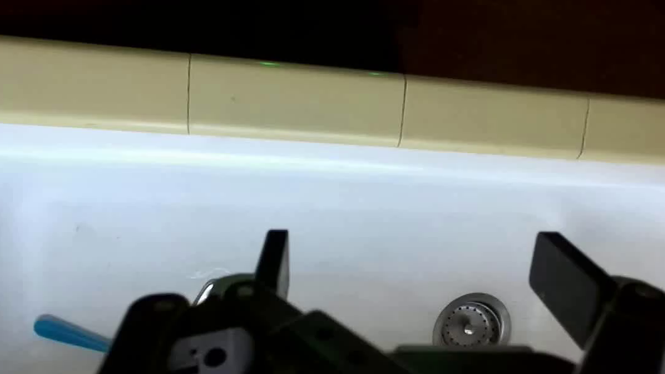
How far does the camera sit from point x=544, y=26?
1.020 m
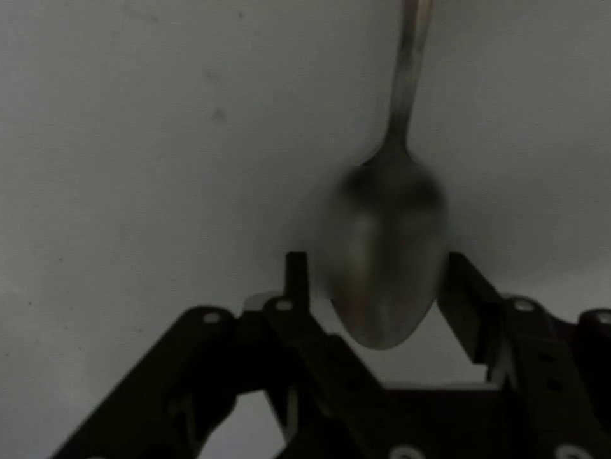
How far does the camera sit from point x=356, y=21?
0.142 m
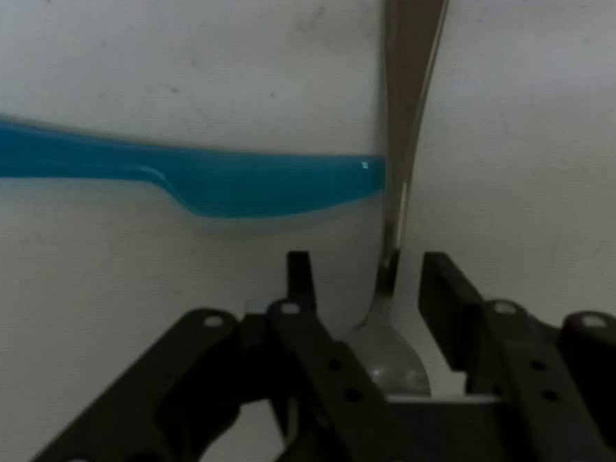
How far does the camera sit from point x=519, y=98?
0.188 m
